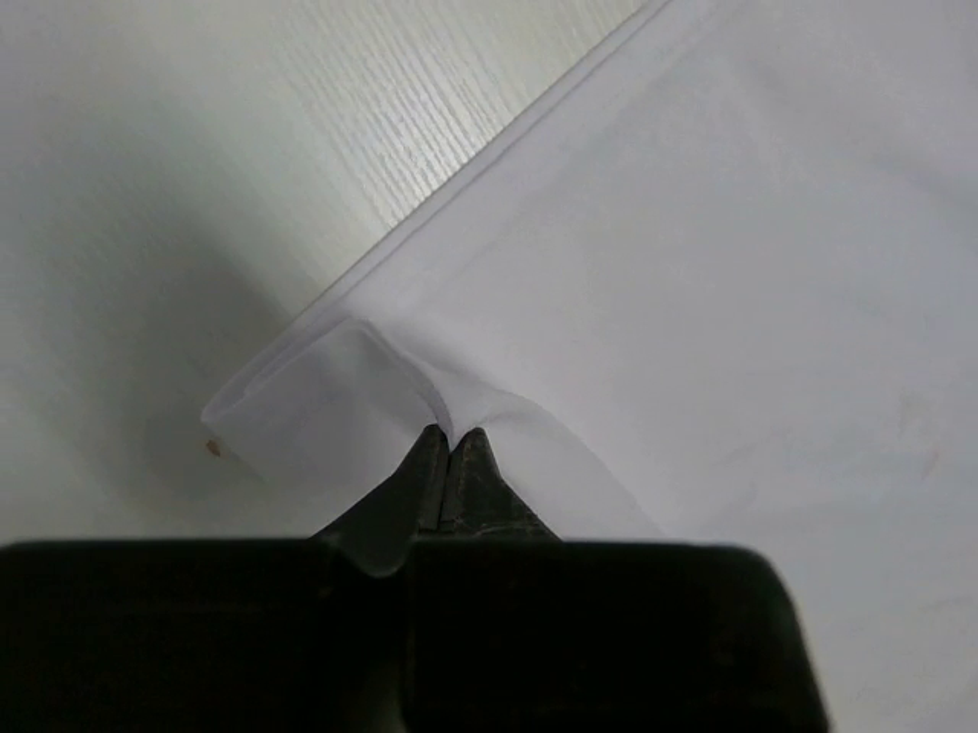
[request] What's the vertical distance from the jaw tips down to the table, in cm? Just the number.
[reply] 6.3
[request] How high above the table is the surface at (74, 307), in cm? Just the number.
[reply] 0.0
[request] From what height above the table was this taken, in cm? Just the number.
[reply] 20.0
